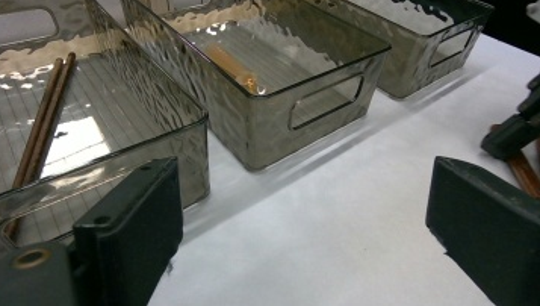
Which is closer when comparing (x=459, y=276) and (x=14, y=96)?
(x=459, y=276)

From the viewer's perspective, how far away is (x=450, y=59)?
37.9 centimetres

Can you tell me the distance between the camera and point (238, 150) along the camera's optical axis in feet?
0.895

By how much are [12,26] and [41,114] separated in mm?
108

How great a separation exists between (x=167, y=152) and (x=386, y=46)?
0.210 meters

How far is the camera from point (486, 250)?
0.239 ft

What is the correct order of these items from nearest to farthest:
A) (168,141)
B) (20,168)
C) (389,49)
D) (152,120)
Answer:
(168,141) → (20,168) → (389,49) → (152,120)

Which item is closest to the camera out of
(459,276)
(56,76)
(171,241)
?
(171,241)

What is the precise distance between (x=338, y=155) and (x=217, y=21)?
0.282m

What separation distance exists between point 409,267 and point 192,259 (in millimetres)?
145

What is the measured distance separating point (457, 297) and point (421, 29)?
377 mm

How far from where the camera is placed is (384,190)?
0.268 m

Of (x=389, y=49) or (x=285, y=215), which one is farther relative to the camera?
(x=389, y=49)

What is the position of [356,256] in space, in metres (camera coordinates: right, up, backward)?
(0.059, -0.071, -0.223)

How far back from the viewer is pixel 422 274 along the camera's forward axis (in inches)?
8.51

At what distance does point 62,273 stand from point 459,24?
1.293 feet

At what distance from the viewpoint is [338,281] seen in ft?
0.691

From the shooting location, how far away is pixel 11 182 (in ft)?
0.818

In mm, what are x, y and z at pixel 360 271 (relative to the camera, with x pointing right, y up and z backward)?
(60, -79, -216)

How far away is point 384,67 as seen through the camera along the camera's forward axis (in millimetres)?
355

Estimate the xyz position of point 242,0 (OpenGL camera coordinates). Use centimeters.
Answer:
(-3.6, 20.5, -44.1)

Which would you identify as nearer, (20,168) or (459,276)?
(459,276)

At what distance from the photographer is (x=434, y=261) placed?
8.81 inches
